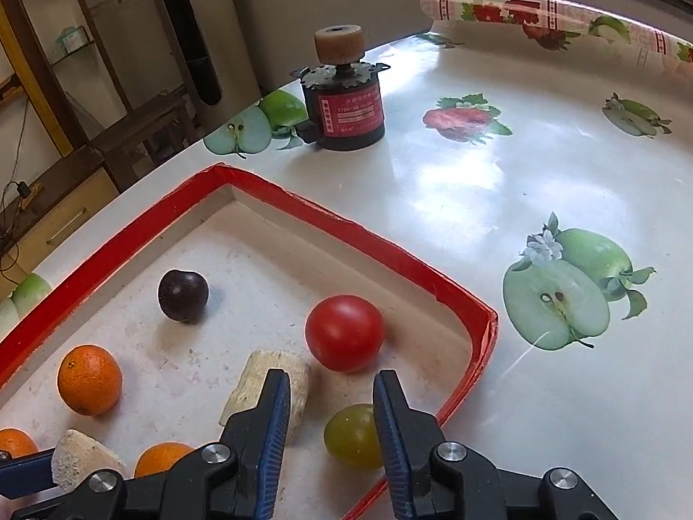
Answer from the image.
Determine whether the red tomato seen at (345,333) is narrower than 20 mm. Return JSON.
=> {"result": false}
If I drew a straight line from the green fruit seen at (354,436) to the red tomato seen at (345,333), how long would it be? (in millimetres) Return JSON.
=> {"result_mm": 40}
